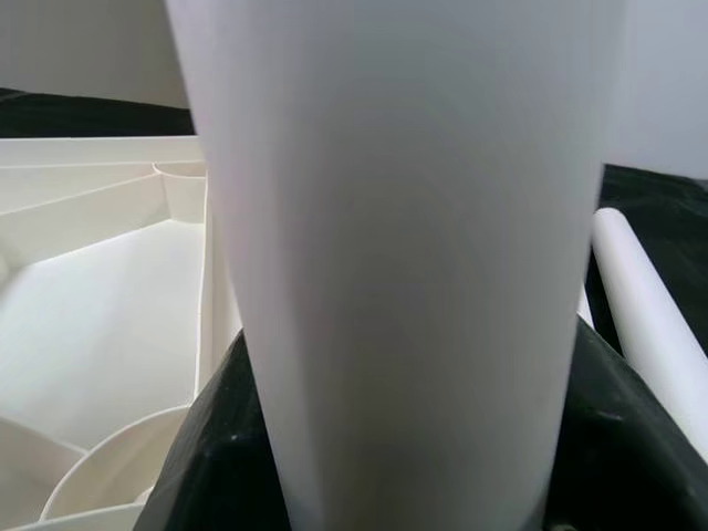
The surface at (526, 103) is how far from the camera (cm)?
The camera is 4.0 cm from the surface at (526, 103).
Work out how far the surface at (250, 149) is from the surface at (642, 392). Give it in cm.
Somewhere around 6.3 cm.
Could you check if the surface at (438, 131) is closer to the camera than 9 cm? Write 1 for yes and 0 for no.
1
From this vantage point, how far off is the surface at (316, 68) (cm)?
Close to 3.9 cm.
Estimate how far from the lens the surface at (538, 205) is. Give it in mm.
About 45 mm.
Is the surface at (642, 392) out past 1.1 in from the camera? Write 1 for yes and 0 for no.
1
